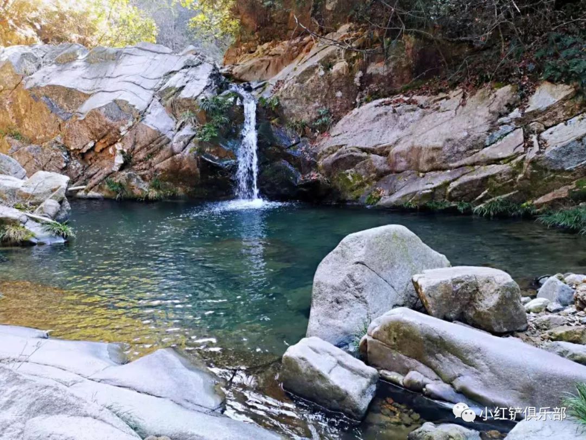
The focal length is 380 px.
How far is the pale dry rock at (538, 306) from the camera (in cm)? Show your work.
Opposite edges: (525, 309), (550, 301)
True size: about 33.2 cm
Size in the image = sqrt((550 - 525)^2 + (309 - 301)^2) = 26 px
Distance = focal length * true size / size in the image = 380 * 33.2 / 26 = 485.2 cm
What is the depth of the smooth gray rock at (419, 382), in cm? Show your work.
Opposite edges: (405, 375), (424, 387)
True size: about 23.0 cm
Size in the image = sqrt((424 - 405)^2 + (387 - 375)^2) = 22 px
Distance = focal length * true size / size in the image = 380 * 23.0 / 22 = 397.3 cm
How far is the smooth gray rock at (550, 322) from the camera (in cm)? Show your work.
Opposite edges: (534, 325), (565, 317)
True size: about 37.2 cm
Size in the image = sqrt((565 - 534)^2 + (325 - 317)^2) = 32 px
Distance = focal length * true size / size in the image = 380 * 37.2 / 32 = 441.8 cm
